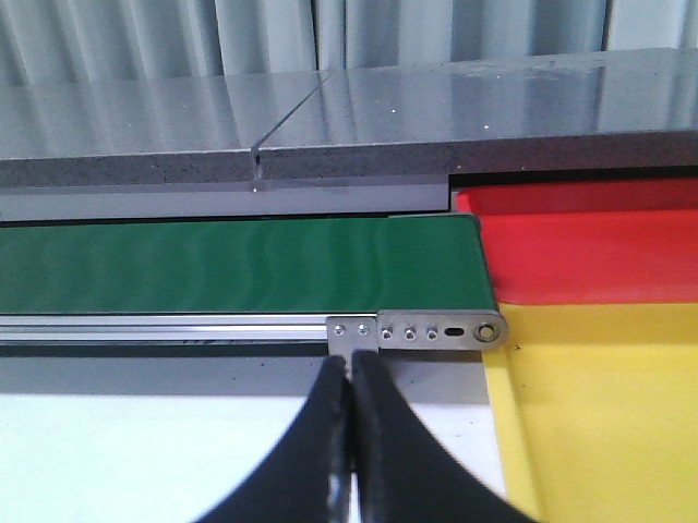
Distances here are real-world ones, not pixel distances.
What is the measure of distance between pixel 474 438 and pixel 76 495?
242mm

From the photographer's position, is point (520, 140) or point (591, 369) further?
point (520, 140)

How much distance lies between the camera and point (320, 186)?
2.103ft

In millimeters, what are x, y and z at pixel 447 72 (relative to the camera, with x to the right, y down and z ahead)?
(190, -328, 1004)

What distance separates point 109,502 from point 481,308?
248mm

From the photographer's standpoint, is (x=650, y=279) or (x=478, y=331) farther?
(x=650, y=279)

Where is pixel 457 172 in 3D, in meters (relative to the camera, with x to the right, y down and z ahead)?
(0.125, -0.085, 0.601)

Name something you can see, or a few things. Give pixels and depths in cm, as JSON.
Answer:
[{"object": "yellow tray", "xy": [611, 414], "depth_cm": 33.7}, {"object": "red tray", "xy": [590, 245], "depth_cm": 54.1}]

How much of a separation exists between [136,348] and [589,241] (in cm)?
43.6

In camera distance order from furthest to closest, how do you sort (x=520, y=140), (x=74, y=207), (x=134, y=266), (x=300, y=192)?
(x=74, y=207)
(x=300, y=192)
(x=520, y=140)
(x=134, y=266)

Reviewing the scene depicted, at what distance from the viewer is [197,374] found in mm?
414

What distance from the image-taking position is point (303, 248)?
434 mm

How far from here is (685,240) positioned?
1.746ft

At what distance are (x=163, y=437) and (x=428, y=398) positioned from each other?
179 millimetres

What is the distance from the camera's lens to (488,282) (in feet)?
1.19

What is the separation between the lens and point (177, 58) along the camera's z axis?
4.094 ft

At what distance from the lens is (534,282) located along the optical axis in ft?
1.59

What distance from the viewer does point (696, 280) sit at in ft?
1.53
